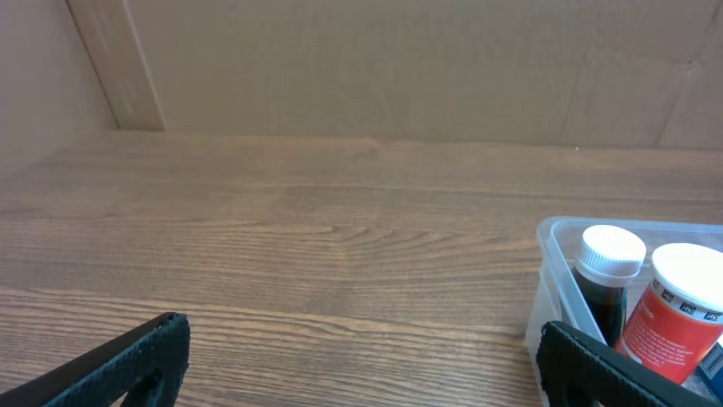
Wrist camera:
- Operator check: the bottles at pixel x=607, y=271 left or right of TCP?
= right
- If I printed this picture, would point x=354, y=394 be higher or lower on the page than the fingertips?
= lower
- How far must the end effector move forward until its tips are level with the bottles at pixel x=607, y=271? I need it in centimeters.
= 8
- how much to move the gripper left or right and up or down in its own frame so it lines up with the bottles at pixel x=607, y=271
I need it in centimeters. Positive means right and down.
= 13, 4
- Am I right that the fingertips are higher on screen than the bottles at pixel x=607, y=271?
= no
